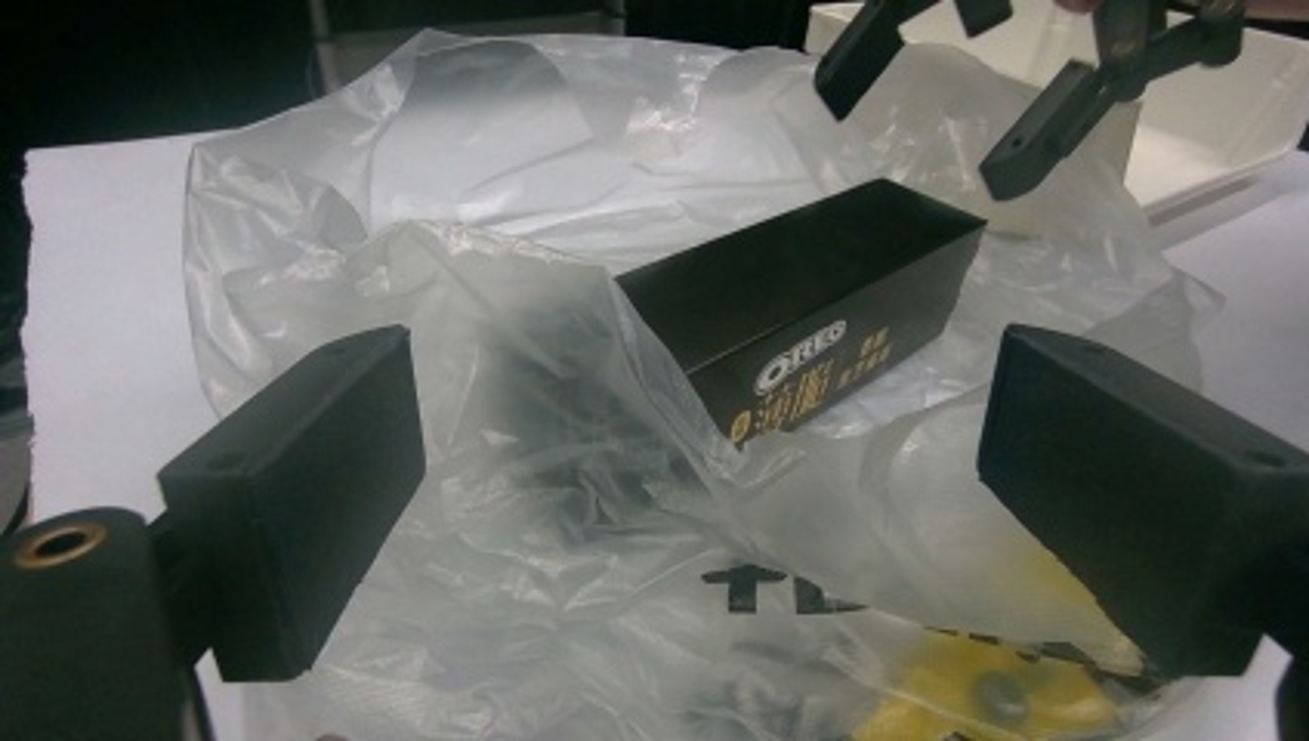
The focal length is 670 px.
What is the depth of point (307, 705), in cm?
14.4
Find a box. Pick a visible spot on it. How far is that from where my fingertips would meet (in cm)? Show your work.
Where the fingertips would meet: at (714, 382), depth ≈ 11.2 cm
Box: at (798, 304), depth ≈ 19.9 cm
Forward = object depth - fingertip depth = 19.9 - 11.2 = 8.7 cm
Right of the fingertips ≈ 3.3 cm
Down from the fingertips ≈ -2.2 cm
Total distance = sqrt(forward^2 + right^2 + down^2) = sqrt(8.7^2 + 3.3^2 + (-2.2)^2) = 9.6 cm
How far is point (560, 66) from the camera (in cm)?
22.0
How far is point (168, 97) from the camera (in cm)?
137.1
